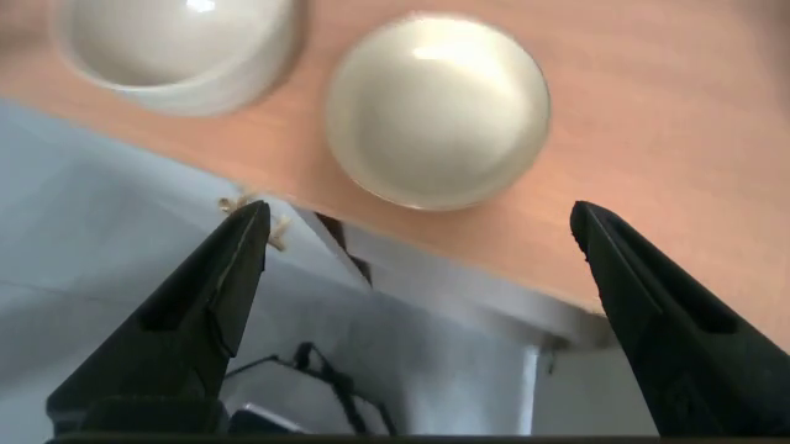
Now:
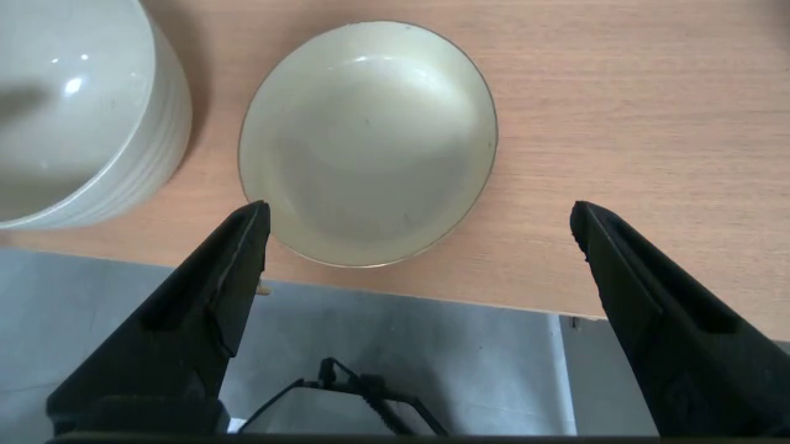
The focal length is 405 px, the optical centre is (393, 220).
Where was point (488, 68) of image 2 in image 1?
[548, 84]
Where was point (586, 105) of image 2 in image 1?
[625, 134]
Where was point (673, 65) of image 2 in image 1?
[705, 121]
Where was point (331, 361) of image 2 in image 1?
[309, 347]
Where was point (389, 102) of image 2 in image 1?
[457, 91]
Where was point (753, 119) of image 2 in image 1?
[764, 179]
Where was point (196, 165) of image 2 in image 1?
[278, 100]
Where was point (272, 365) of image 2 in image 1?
[249, 338]
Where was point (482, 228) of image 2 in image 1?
[513, 210]
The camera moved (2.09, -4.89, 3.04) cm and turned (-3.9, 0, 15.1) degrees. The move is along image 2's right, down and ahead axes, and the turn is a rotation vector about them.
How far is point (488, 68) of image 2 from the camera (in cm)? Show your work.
In image 1: (548, 84)
Lens distortion: small
Corrected for the turn = (548, 84) rotated by (3.9, 0, -15.1) degrees = (507, 16)
Disparity in y = 16 - 68 = -52 px
Pixels from centre = 16 - 220 = -204 px
Depth = (focal length * move down - pixels from centre * move ahead) / disparity = (405 * (-4.89) - (-204) * 3.04) / (-52) = (-1980.45 - (-620.16)) / (-52) = -1360.29 / (-52) = 26.2 cm
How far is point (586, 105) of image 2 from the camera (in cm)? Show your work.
In image 1: (625, 134)
Lens distortion: small
Corrected for the turn = (625, 134) rotated by (3.9, 0, -15.1) degrees = (595, 46)
Disparity in y = 46 - 105 = -59 px
Pixels from centre = 46 - 220 = -174 px
Depth = (focal length * move down - pixels from centre * move ahead) / disparity = (405 * (-4.89) - (-174) * 3.04) / (-59) = (-1980.45 - (-528.96)) / (-59) = -1451.49 / (-59) = 24.6 cm
